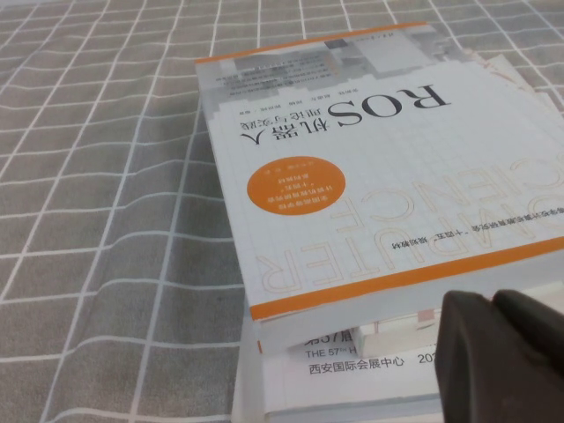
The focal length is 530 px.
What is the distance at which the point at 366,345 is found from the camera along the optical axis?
0.746ft

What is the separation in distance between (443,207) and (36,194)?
0.279 m

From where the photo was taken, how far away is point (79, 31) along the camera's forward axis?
0.619 meters

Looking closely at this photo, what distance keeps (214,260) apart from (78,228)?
100 mm

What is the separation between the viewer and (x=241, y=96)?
0.356m

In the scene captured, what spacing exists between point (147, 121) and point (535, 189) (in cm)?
30.4

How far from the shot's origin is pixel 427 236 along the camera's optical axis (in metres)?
0.236

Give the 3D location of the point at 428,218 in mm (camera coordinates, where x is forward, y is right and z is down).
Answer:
(246, 70, 0)

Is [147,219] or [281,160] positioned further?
[147,219]

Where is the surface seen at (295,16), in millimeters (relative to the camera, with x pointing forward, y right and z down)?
(599, 21, -226)

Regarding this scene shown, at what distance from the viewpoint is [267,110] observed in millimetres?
338

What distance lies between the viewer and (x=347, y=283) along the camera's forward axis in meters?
0.219

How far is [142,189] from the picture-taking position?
0.364 metres

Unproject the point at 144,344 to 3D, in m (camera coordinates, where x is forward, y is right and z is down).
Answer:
(0.262, -0.065, 0.061)

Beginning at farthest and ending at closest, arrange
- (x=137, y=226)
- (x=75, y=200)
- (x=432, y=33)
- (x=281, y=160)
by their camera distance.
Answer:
(x=432, y=33), (x=75, y=200), (x=137, y=226), (x=281, y=160)

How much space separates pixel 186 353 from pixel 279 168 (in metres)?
0.107

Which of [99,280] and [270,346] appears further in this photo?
[99,280]

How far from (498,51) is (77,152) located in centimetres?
37.6

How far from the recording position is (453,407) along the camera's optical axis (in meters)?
0.105

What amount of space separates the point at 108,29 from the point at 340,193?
46.3cm

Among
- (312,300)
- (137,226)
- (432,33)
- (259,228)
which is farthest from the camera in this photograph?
(432,33)

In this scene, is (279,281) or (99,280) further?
(99,280)

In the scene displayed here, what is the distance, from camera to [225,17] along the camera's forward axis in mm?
614
